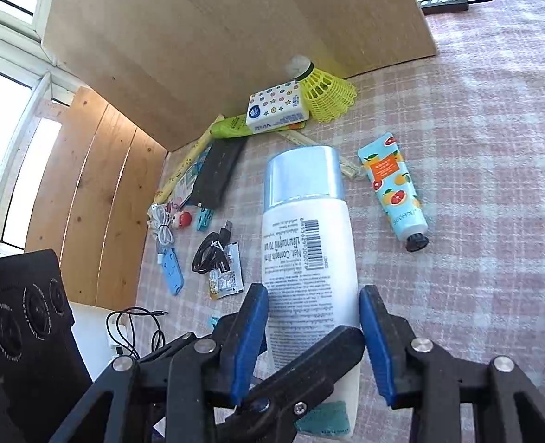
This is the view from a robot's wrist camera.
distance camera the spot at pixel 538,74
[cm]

Approximately 13.1 cm.

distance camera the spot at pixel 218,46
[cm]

Approximately 28.8 cm.

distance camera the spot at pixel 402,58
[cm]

Approximately 22.8 cm.

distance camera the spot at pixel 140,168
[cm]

Approximately 54.5 cm.

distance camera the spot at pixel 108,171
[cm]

Approximately 50.4 cm.

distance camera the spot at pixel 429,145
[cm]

Approximately 19.7 cm.

